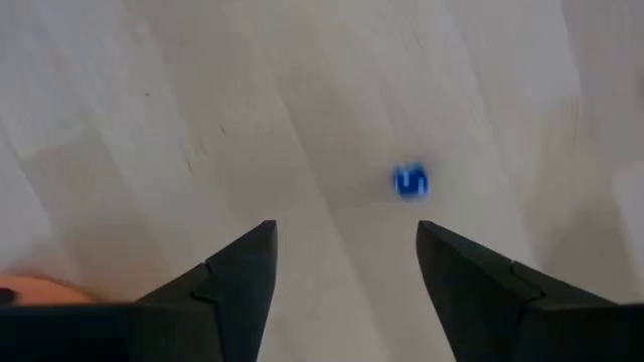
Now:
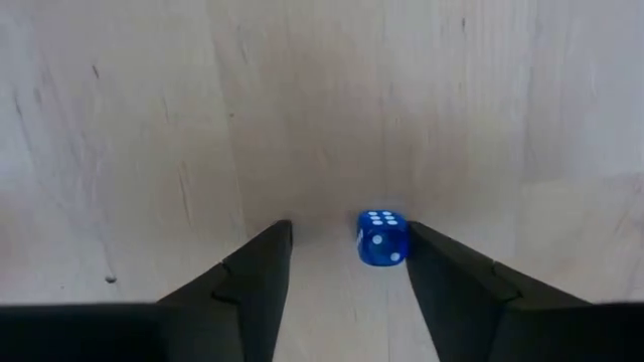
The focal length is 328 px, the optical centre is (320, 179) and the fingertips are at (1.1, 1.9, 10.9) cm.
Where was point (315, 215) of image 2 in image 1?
[365, 176]
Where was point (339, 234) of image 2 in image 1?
[383, 187]
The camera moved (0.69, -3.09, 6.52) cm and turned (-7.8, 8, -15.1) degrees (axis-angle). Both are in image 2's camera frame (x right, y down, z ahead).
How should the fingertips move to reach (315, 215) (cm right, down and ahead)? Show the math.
In image 1: (365, 176)
Lens distortion: small
With the camera's turn undone = (365, 176) rotated by (7.8, -8, 15.1) degrees = (325, 138)
Parallax in y = 138 - 215 = -77 px
Pixels from centre = 138 - 179 = -41 px
Depth = (focal length * move down - pixels from centre * move ahead) / parallax = (328 * (-3.09) - (-41) * 6.52) / (-77) = (-1013.52 - (-267.32)) / (-77) = -746.2 / (-77) = 9.7 cm
Right of the camera = (x - centre x) * depth / focal length = (315 - 320) * 9.7 / 328 = -0.1 cm
Down from the camera = (y - centre y) * depth / focal length = (215 - 179) * 9.7 / 328 = 1.1 cm
Offset = (right, down, depth) - fingertips = (-0.1, 1.1, 9.7) - (1.1, 1.9, 10.9) = (-1.2, -0.8, -1.2) cm
Would the fingertips close on that exact spot? maybe
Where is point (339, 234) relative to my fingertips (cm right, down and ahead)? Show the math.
In image 1: (383, 187)
Lens distortion: small
With the camera's turn undone = (383, 187) rotated by (7.8, -8, 15.1) degrees = (339, 153)
Parallax in y = 153 - 234 = -81 px
Pixels from centre = 153 - 179 = -26 px
Depth = (focal length * move down - pixels from centre * move ahead) / parallax = (328 * (-3.09) - (-26) * 6.52) / (-81) = (-1013.52 - (-169.52)) / (-81) = -844 / (-81) = 10.4 cm
Right of the camera = (x - centre x) * depth / focal length = (339 - 320) * 10.4 / 328 = 0.6 cm
Down from the camera = (y - centre y) * depth / focal length = (234 - 179) * 10.4 / 328 = 1.7 cm
Offset = (right, down, depth) - fingertips = (0.6, 1.7, 10.4) - (1.1, 1.9, 10.9) = (-0.5, -0.2, -0.5) cm
Would the fingertips close on that exact spot? yes
